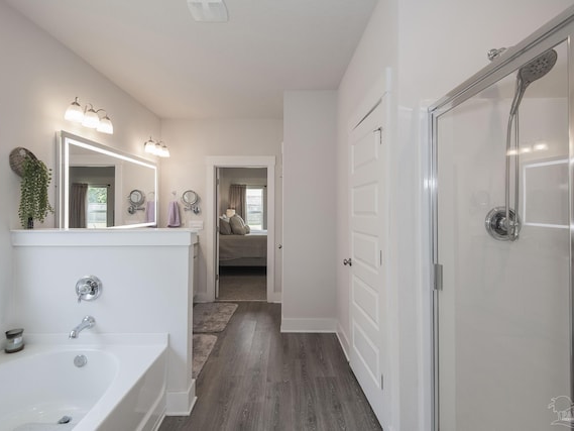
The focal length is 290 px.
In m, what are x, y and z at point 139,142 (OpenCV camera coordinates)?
(-1.86, -0.91, 3.60)

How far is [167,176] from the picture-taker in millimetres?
4196

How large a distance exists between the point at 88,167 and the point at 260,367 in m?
2.35

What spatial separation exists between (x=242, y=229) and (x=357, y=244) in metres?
4.80

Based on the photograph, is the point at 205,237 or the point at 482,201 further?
the point at 205,237

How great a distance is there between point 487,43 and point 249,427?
2517 millimetres

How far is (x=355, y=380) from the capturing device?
2.24 meters

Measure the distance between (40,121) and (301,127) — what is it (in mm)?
2277

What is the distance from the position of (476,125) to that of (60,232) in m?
2.48

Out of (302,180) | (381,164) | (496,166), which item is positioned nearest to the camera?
(496,166)

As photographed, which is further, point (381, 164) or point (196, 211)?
point (196, 211)

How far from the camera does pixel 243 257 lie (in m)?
5.95

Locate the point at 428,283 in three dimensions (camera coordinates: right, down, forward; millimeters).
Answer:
(728, 349, 1495)

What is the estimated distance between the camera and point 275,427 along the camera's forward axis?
1.73m

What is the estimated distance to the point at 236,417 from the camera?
1814 mm

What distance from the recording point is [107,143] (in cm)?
293

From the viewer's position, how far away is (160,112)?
3.93 metres

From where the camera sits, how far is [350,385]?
218cm

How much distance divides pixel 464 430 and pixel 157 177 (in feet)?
13.6

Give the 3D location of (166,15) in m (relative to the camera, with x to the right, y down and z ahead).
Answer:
(-0.82, -1.36, 1.95)

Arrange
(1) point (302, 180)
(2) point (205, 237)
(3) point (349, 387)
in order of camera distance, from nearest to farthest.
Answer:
(3) point (349, 387), (1) point (302, 180), (2) point (205, 237)

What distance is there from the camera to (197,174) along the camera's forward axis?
4.20 metres
